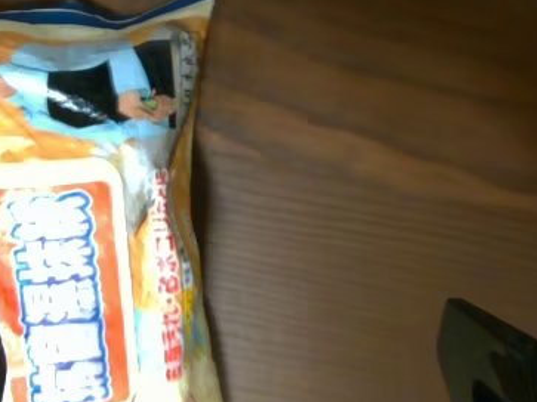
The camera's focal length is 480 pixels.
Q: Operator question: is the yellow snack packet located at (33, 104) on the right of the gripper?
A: no
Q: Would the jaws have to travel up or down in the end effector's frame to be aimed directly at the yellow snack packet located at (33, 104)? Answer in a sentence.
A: In gripper coordinates, pointing straight at the yellow snack packet located at (33, 104) requires the gripper to move up.
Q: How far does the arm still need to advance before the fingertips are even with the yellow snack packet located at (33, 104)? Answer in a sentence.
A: The remaining forward travel before the fingers are even with the yellow snack packet located at (33, 104) is 9.1cm.
